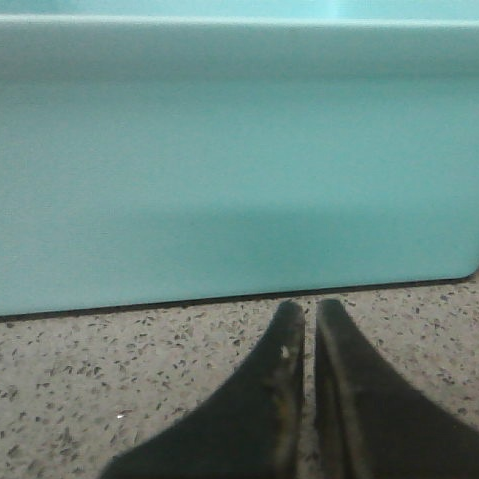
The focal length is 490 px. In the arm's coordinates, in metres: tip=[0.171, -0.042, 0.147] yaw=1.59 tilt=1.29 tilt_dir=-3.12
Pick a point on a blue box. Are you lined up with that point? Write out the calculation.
Blue box: at (269, 161)
Where the gripper would land if lowered straight down: (302, 453)
Offset right in the image ≈ -0.012 m
Offset up in the image ≈ 0.054 m
Image right, in the arm's axes = (cos(yaw), sin(yaw)) = (cos(1.59), sin(1.59)) = (-0.019, 1.000)
Image up, in the arm's axes = (-sin(yaw), cos(yaw)) = (-1.000, -0.019)
Move = offset right · image right + offset up · image up = -0.012 · (-0.019, 1.000) + 0.054 · (-1.000, -0.019) = (-0.054, -0.013) m
Target = tip + move = (0.171, -0.042) + (-0.054, -0.013) = (0.117, -0.055) m
Distance to move = √((-0.054)² + (-0.013)²) = 0.056 m
Lined up (within 0.02 m)? 0.056 ≥ 0.02, so no
